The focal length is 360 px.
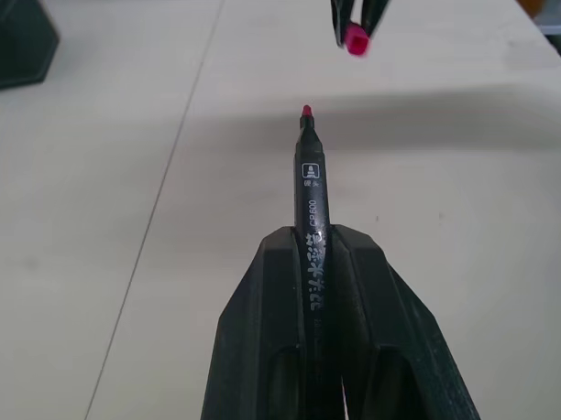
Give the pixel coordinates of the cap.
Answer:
(357, 38)

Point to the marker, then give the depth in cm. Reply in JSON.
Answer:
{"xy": [312, 186], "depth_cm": 10.0}

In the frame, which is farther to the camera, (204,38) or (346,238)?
(204,38)

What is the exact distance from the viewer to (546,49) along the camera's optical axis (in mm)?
387

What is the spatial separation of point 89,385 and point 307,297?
20.2 cm

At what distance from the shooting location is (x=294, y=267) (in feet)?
0.230

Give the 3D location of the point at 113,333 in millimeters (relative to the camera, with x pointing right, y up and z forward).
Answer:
(-109, -81, 233)

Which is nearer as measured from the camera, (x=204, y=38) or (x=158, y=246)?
(x=158, y=246)

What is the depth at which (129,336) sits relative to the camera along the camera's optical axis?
0.757 feet

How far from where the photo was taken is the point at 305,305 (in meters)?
0.078

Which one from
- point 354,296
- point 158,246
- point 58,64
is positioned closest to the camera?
point 354,296

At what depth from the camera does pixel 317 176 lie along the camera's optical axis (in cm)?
10.3

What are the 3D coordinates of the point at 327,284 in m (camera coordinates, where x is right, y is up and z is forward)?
(0.011, -0.017, 0.081)

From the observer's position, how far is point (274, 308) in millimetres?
62

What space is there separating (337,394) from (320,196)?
49 mm

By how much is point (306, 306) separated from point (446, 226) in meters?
0.213

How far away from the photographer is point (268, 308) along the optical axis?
0.062 metres

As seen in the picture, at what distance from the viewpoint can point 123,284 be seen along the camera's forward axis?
25.4 cm

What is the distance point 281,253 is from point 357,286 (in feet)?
0.054
